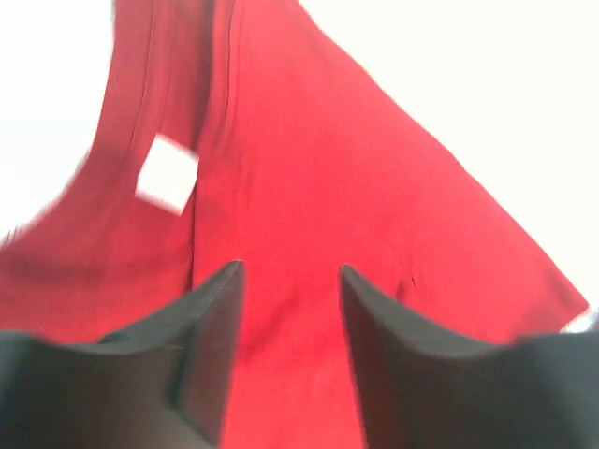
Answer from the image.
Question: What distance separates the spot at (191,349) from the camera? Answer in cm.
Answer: 7.9 cm.

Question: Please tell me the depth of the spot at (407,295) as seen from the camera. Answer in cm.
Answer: 32.2 cm.

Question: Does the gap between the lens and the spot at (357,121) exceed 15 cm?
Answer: Yes.

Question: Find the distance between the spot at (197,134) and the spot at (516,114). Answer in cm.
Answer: 30.8 cm.

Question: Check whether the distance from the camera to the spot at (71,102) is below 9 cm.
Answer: No.

